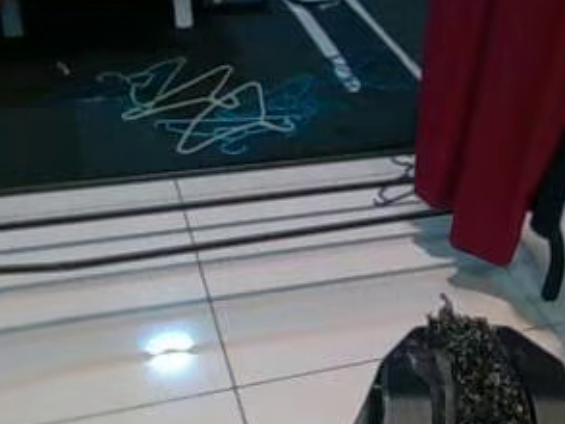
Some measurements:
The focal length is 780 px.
Prompt: In terms of distance from the camera, does point 521,16 exceed point 531,317? Answer in JSON.
Response: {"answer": false}

Prompt: Which is further off, point 502,282 or point 511,120? Answer in JSON.
Response: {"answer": "point 502,282"}

Prompt: Distance of point 550,116 from the lens in m? Round it. Answer in JSON.
Response: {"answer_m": 1.1}

Prompt: Say the depth of point 537,224. [m] Round it. Answer in JSON.
Response: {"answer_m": 1.2}

